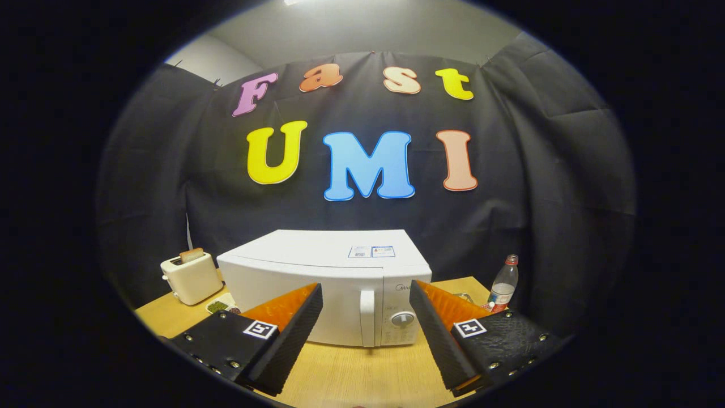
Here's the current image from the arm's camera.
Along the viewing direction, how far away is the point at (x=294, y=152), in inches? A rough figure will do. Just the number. 27
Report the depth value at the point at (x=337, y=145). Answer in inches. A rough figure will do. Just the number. 27
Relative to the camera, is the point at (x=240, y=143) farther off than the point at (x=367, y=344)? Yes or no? Yes
